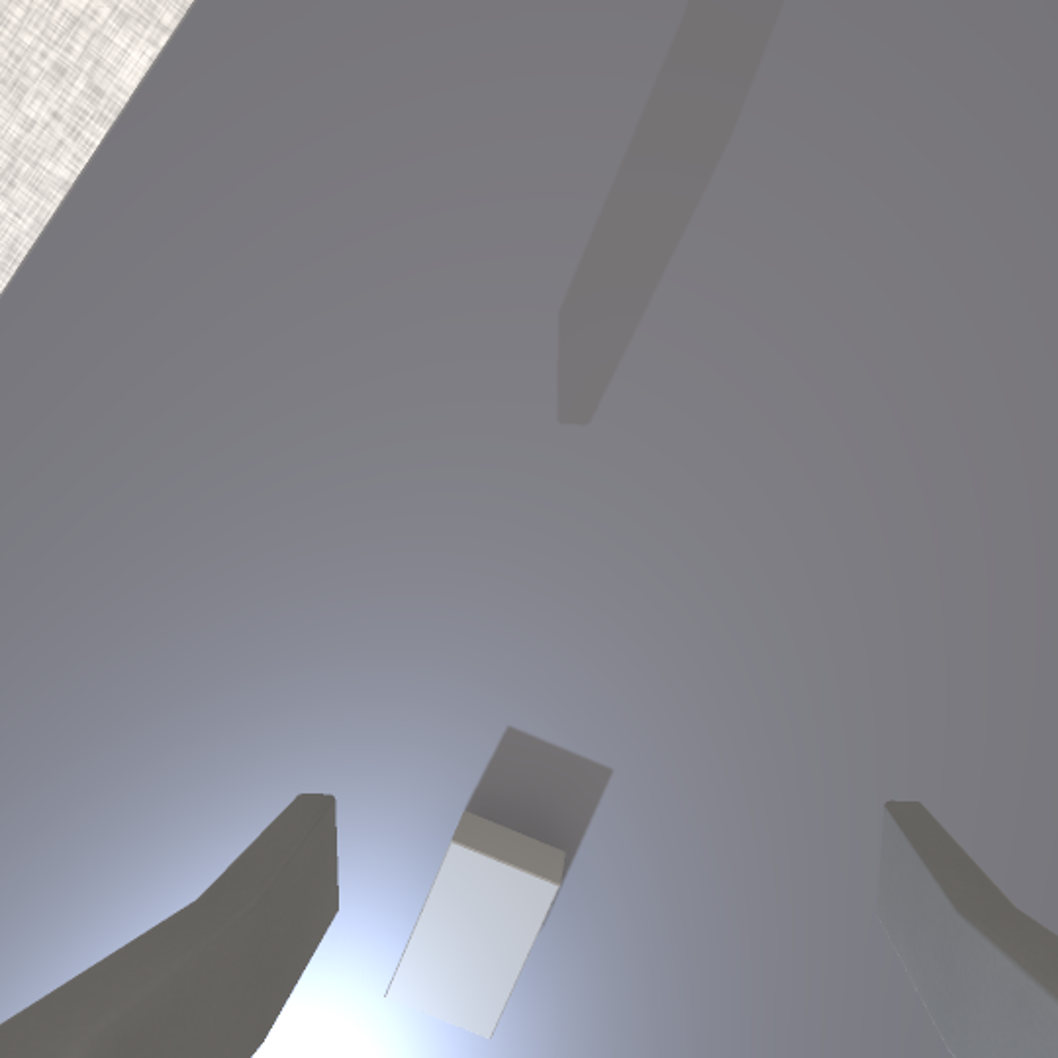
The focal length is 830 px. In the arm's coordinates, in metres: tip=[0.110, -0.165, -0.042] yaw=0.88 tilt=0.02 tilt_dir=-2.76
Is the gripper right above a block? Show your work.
Block: at (477, 925)
Spot straight below the gripper: (615, 742)
Error right in the picture ≈ -0.030 m
Error up in the picture ≈ -0.036 m
Picture right, in the arm's axes = (cos(yaw), sin(yaw)) = (cos(0.88), sin(0.88)) = (0.637, 0.771)
Picture up, in the arm's axes = (-sin(yaw), cos(yaw)) = (-0.771, 0.637)
Move = error right * picture right + error up * picture up = -0.030 * (0.637, 0.771) + (-0.036) * (-0.771, 0.637) = (0.009, -0.046) m
Goal = tip + move = (0.110, -0.165) + (0.009, -0.046) = (0.119, -0.211) m
Distance to move = sqrt(0.009^2 + (-0.046)^2) = 0.047 m
Lined up (within 0.02 m)? 0.047 >= 0.02, so no
